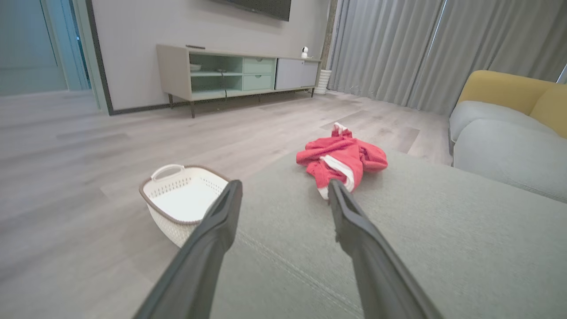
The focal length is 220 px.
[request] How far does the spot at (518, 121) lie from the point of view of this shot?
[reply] Roughly 140.0 cm.
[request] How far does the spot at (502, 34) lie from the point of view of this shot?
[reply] Roughly 254.5 cm.
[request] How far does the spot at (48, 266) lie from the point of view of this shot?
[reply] Roughly 55.2 cm.
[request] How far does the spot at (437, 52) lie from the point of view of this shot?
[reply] Roughly 301.2 cm.
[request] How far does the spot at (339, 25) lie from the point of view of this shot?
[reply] Roughly 363.3 cm.
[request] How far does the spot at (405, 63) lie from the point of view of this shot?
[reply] Roughly 328.9 cm.
